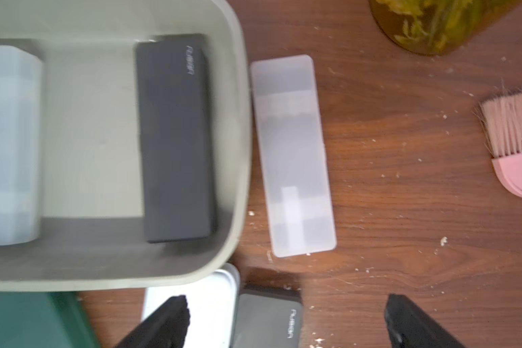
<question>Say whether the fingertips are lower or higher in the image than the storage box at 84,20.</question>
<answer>Lower.</answer>
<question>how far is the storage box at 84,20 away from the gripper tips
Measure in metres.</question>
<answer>0.326 m.</answer>
